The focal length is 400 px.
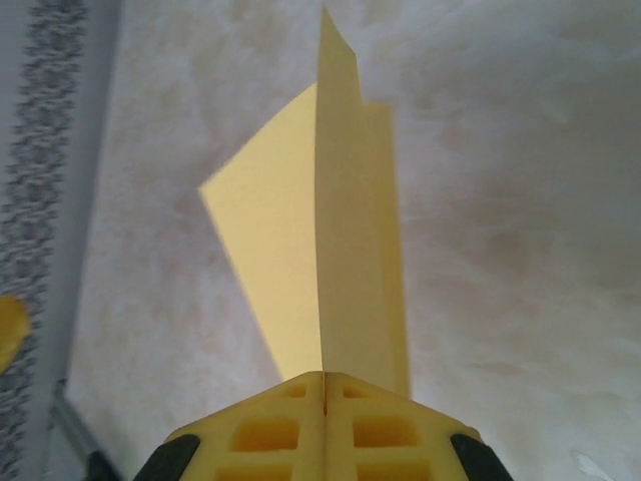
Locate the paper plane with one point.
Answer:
(351, 252)

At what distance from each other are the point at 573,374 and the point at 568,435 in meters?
0.03

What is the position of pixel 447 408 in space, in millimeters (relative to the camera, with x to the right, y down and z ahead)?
(63, 82, 195)

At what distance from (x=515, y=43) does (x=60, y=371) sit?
761mm

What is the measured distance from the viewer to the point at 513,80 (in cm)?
18.9

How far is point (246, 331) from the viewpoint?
312mm

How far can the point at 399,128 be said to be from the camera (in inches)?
9.16

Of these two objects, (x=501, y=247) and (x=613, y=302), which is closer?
(x=613, y=302)

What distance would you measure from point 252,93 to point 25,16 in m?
0.48

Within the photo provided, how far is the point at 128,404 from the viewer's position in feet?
1.47

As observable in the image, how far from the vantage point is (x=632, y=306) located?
0.15 metres

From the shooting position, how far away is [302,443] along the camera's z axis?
0.203ft

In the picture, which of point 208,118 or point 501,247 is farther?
point 208,118

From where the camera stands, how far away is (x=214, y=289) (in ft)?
1.15

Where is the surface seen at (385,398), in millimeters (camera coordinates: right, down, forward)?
(12, 30, 76)

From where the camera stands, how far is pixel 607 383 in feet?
0.50

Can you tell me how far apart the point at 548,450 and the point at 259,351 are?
196 mm

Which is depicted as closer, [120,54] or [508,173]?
[508,173]
